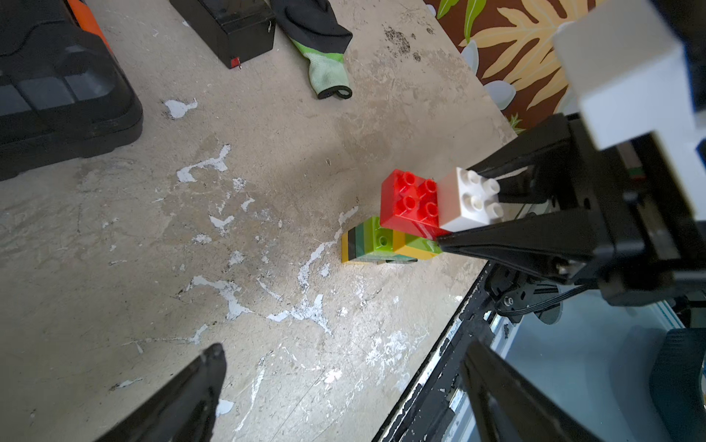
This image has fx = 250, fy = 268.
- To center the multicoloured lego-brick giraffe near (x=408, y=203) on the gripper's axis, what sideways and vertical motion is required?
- 3.6 cm to the right / 2.6 cm up
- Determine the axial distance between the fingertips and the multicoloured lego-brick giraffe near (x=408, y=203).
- 7.8 cm
